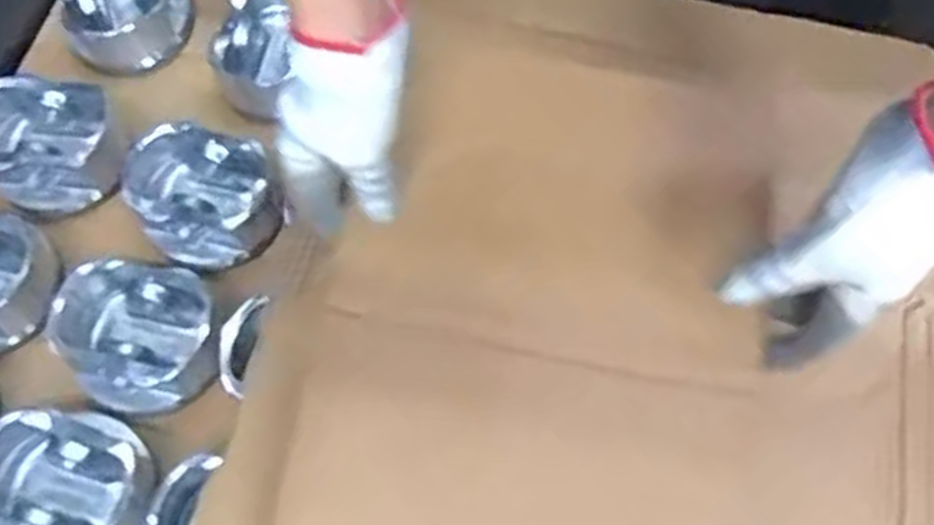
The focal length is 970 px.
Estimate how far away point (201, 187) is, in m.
0.63
